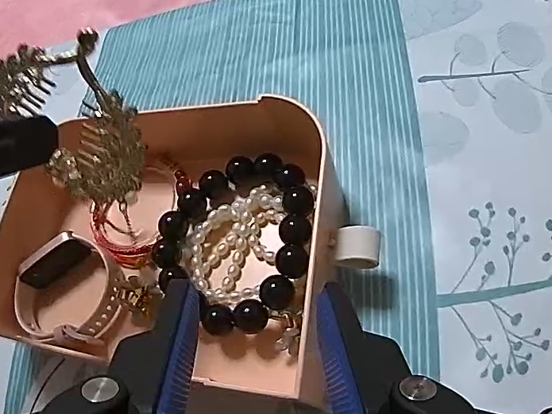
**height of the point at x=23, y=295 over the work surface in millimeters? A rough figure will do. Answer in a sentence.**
It's 17mm up.

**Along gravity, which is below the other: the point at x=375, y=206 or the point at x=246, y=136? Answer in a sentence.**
It's the point at x=375, y=206.

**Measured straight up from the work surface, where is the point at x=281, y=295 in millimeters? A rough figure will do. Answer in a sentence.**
It's 23mm up.

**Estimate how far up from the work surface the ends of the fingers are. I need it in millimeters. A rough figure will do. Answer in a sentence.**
I'd estimate 92mm.

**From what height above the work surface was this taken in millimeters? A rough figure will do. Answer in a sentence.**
The camera is at 215mm.

